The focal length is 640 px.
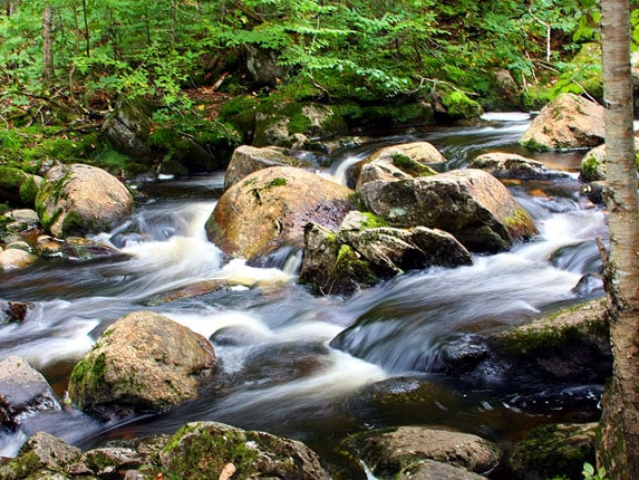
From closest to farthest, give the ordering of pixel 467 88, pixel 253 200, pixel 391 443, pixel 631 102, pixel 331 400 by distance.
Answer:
pixel 631 102, pixel 391 443, pixel 331 400, pixel 253 200, pixel 467 88

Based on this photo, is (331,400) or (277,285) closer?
(331,400)

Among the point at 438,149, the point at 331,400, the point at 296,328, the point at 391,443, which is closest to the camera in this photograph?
the point at 391,443

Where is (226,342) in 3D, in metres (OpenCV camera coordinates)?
(-0.92, 1.01, 6.31)

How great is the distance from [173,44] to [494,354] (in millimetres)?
10656

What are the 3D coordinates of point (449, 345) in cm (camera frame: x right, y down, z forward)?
(109, 88, 534)

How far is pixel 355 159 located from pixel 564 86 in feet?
29.4

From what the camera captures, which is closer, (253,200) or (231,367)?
(231,367)

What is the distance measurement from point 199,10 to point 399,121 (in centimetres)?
525

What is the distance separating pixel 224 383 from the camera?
216 inches

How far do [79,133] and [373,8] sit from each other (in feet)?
23.2

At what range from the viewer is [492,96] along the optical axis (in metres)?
16.0

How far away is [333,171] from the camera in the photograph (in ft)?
38.5

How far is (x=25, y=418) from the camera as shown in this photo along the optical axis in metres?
4.87

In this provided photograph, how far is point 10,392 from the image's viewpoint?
16.2 ft

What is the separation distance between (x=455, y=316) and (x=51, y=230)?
6.78m

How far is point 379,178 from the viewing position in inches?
353

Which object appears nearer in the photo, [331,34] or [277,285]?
[277,285]

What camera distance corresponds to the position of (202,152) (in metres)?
13.3

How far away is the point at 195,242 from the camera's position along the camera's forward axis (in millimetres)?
9606

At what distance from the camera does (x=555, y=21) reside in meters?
10.4

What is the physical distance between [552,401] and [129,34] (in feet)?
40.9

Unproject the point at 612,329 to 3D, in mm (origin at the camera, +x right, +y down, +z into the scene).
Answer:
(1338, 409, 2915)
